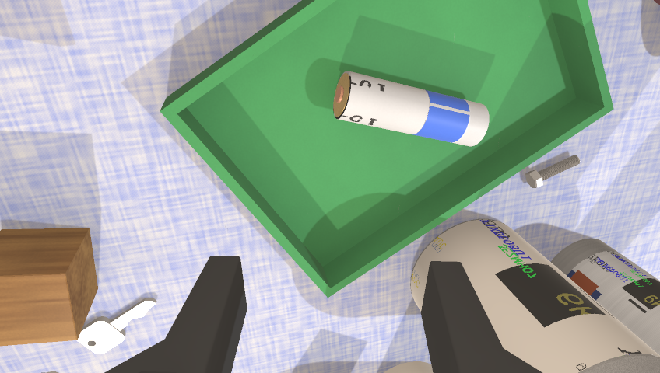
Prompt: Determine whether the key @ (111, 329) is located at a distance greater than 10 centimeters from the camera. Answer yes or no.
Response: Yes.

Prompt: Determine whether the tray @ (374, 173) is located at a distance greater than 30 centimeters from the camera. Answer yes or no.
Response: No.

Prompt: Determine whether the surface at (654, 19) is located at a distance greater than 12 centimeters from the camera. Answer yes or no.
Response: Yes.

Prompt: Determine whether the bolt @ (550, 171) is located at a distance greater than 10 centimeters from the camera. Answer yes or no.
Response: Yes.

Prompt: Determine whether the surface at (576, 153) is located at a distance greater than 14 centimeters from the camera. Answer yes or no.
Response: Yes.

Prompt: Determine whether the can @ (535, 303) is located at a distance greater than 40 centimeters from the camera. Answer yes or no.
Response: No.

